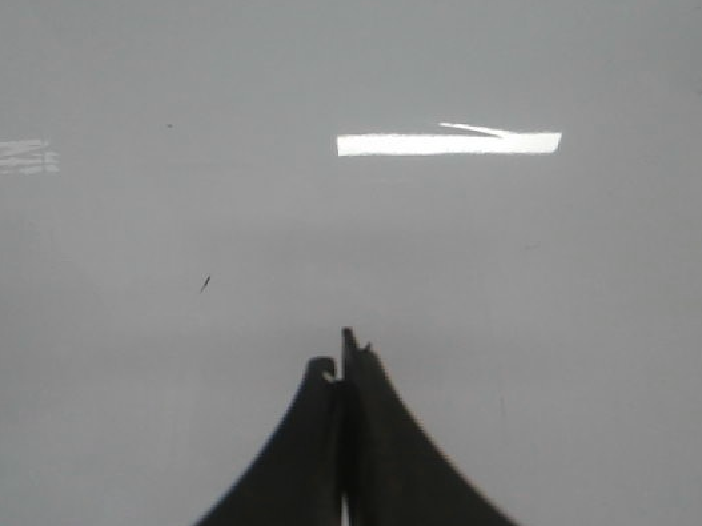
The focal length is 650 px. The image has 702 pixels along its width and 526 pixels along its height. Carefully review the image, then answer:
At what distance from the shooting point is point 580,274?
0.39 m

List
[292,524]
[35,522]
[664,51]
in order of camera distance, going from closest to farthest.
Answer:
1. [292,524]
2. [664,51]
3. [35,522]

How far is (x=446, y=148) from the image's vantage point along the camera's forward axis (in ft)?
1.26

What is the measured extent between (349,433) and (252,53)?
339mm

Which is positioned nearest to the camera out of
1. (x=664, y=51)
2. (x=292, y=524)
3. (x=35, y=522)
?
(x=292, y=524)

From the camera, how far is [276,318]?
0.40 m

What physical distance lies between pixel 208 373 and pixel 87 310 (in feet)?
0.28

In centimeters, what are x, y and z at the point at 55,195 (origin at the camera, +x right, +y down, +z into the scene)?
(-18.4, -4.2, 40.4)

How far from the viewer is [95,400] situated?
0.41 m

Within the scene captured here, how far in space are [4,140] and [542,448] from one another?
37.4 cm

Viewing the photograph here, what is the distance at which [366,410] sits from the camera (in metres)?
0.09

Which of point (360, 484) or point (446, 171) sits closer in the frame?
point (360, 484)

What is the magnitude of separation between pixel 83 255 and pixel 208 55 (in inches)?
5.74

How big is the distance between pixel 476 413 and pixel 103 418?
9.00 inches

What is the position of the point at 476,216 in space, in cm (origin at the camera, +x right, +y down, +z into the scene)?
(7.3, -2.7, 38.6)

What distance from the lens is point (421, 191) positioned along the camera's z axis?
387 millimetres

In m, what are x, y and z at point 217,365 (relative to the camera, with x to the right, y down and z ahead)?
(-0.081, 0.062, 0.403)

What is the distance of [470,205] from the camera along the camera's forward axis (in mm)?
386

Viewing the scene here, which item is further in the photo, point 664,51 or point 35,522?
point 35,522

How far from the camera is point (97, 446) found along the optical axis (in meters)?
0.42

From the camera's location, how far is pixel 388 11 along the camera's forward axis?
0.38 metres

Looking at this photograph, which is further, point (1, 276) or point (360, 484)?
point (1, 276)

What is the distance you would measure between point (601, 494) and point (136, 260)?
0.31 m
